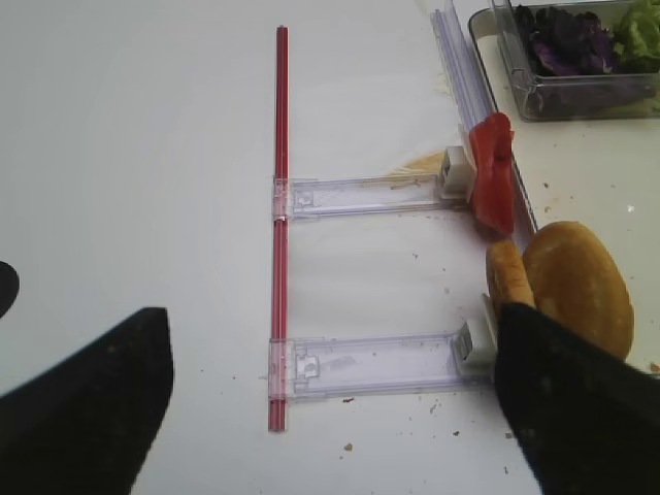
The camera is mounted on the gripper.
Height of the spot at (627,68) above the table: 0.8 in
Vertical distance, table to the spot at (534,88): 1.3 in
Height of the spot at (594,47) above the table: 0.9 in
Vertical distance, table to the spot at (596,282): 3.7 in
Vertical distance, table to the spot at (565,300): 2.8 in
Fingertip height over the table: 8.3 in
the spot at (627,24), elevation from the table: 1.4 in
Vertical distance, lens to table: 12.9 in
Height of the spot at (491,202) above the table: 1.7 in
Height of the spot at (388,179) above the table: 0.0 in
